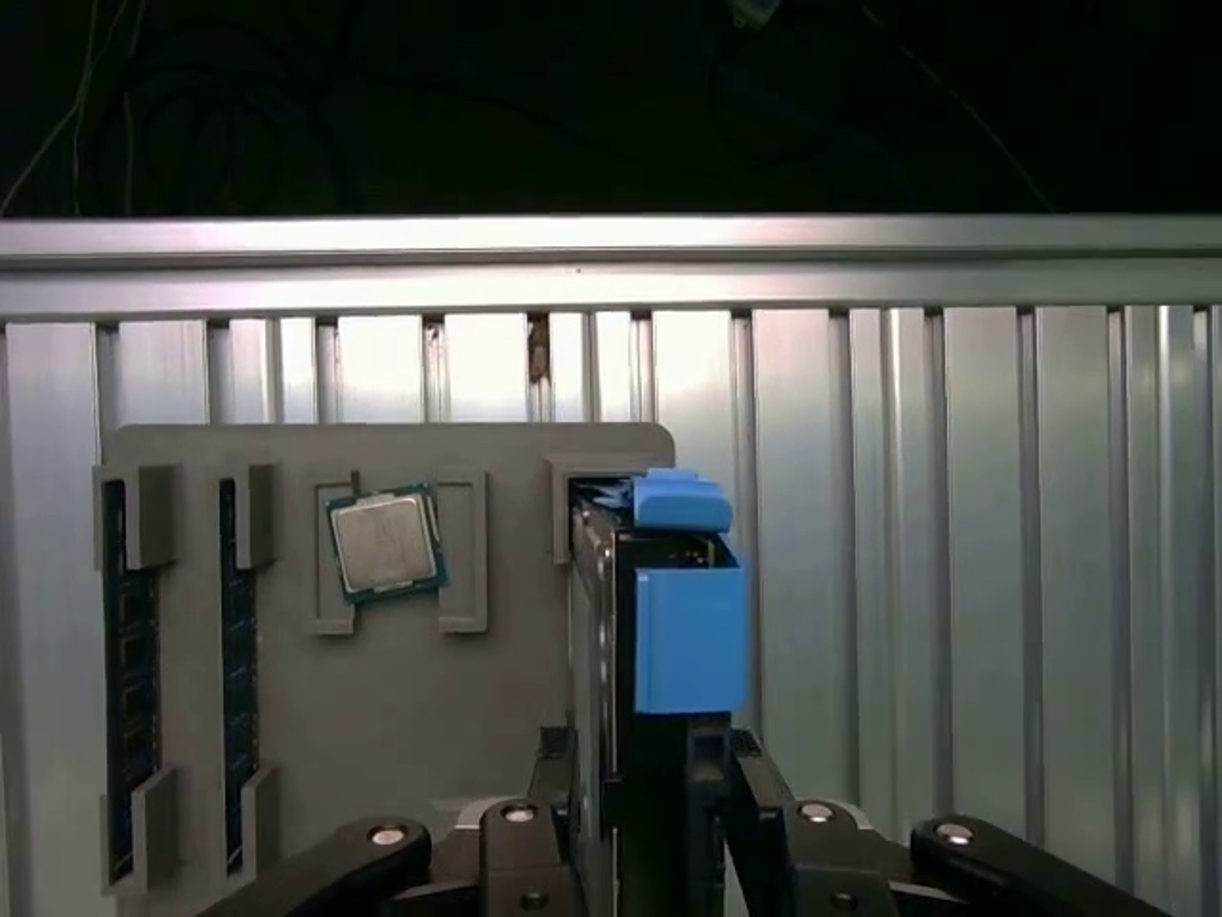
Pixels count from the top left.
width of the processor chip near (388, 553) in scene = 36 millimetres.
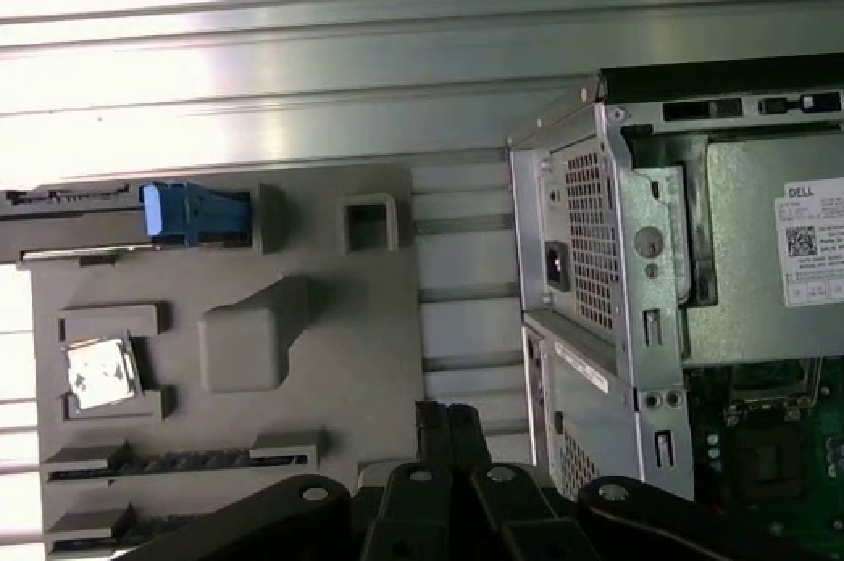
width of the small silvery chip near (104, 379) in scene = 35 millimetres.
